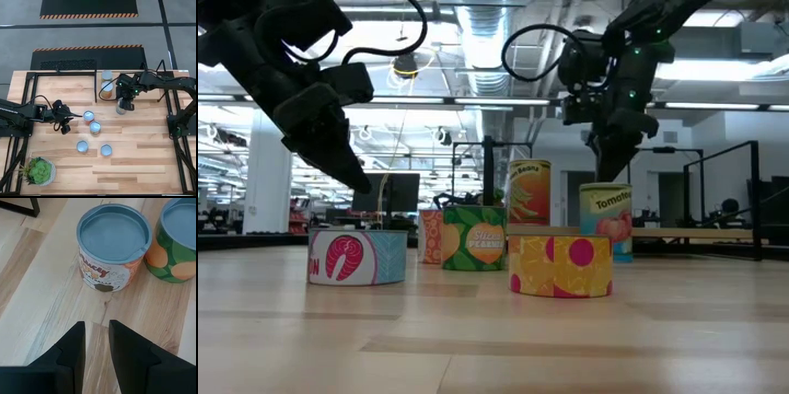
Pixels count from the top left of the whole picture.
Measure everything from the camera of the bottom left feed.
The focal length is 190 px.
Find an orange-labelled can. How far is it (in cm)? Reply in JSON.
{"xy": [112, 247], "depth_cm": 16.5}
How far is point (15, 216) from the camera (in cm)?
24.8
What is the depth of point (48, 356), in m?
0.065
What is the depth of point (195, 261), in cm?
16.6
